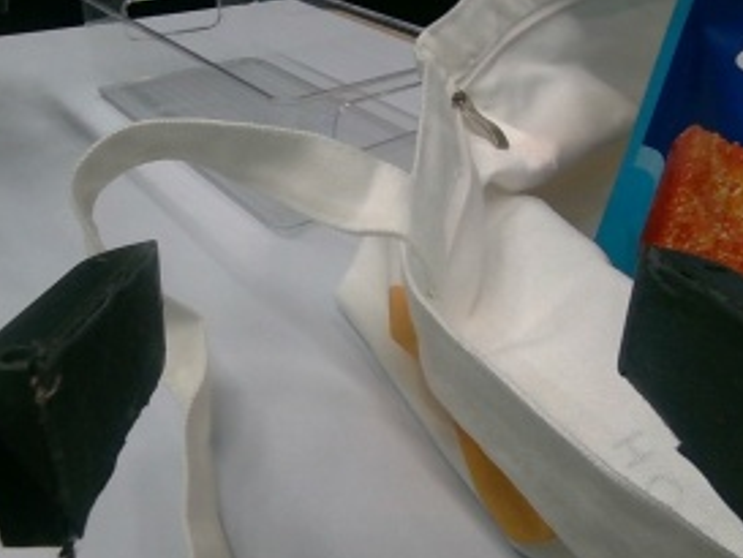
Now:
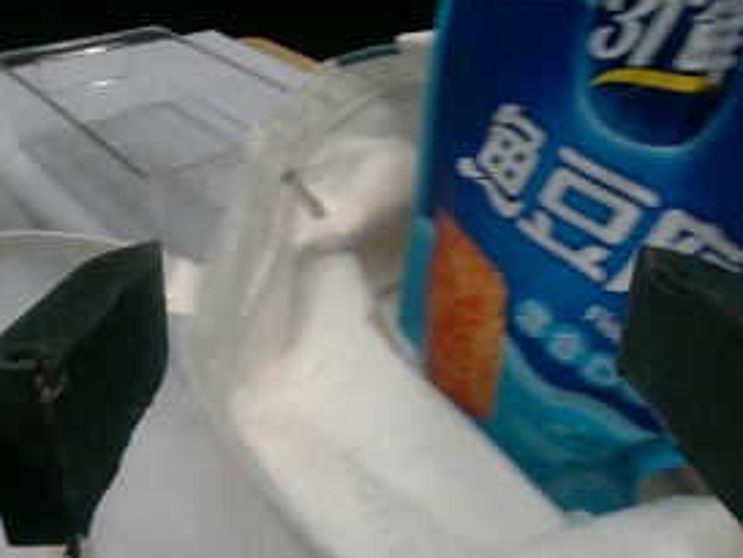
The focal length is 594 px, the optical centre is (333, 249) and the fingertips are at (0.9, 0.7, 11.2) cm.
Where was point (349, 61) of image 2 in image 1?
out of view
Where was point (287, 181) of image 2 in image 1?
[458, 104]
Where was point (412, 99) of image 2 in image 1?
[608, 10]
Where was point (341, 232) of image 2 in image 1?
[532, 167]
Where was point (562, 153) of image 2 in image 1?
out of view
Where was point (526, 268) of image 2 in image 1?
out of view
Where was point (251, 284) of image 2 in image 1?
[450, 213]
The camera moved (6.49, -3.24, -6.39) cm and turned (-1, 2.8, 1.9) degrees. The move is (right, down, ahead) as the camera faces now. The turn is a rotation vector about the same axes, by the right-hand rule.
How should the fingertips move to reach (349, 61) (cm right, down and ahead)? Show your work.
Match in image 1: out of view, so can't triangulate
Estimated depth ≈ 32.6 cm
Right of the camera = (x - centre x) · depth / focal length = (349 - 333) · 32.6 / 594 = 0.9 cm
Down from the camera = (y - centre y) · depth / focal length = (61 - 249) · 32.6 / 594 = -10.3 cm
From the fingertips = (right, down, depth) - fingertips = (0.9, -10.3, 32.6) - (0.9, 0.7, 11.2) = (0.0, -11.0, 21.4) cm
Between the fingers? no
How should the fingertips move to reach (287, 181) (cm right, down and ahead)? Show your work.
Match in image 1: (458, 104)
Lens distortion: small
With the camera's turn undone = (458, 104) rotated by (1, -2.8, -1.9) degrees = (423, 91)
Disparity in x = 423 - 287 = 136 px
Pixels from centre = 423 - 333 = 90 px
Depth = (focal length · move right - pixels from centre · move ahead) / disparity = (594 · 6.49 - 90 · (-6.39)) / 136 = (3855.06 - (-575.1)) / 136 = 4430.16 / 136 = 32.6 cm
Right of the camera = (x - centre x) · depth / focal length = (287 - 333) · 32.6 / 594 = -2.5 cm
Down from the camera = (y - centre y) · depth / focal length = (181 - 249) · 32.6 / 594 = -3.7 cm
From the fingertips = (right, down, depth) - fingertips = (-2.5, -3.7, 32.6) - (0.9, 0.7, 11.2) = (-3.4, -4.4, 21.4) cm
Between the fingers? no
